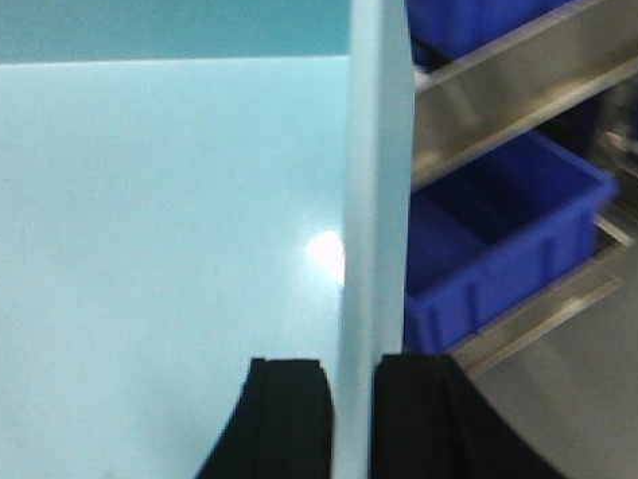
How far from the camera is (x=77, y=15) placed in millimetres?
245

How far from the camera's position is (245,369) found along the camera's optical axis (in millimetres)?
237

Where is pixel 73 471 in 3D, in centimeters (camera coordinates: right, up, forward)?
(-8.1, -7.7, 22.9)

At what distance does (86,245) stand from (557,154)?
930 mm

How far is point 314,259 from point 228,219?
33mm

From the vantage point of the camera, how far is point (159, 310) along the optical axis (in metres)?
0.23

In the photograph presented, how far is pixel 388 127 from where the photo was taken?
0.16 metres

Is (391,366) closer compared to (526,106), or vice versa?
(391,366)

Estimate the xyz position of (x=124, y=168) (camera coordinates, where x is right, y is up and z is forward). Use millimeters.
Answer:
(-69, 25, 239)

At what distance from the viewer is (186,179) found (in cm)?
24.0

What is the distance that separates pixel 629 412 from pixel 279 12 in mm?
940

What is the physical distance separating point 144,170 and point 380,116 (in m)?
0.12

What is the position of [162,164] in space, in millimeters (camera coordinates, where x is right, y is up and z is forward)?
(-56, 27, 240)

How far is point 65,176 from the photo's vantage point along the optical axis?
0.24 meters

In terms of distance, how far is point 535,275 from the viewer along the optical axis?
985 mm

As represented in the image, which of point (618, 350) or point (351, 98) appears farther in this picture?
point (618, 350)

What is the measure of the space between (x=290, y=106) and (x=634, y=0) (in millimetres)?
464

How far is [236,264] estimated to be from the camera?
234mm

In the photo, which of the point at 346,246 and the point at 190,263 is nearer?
the point at 346,246

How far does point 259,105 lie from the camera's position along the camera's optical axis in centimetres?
24.8

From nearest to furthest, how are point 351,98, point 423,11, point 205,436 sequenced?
point 351,98
point 205,436
point 423,11

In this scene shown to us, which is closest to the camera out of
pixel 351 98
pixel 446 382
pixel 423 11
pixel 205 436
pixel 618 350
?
pixel 446 382

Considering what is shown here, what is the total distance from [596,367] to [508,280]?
19.2 cm
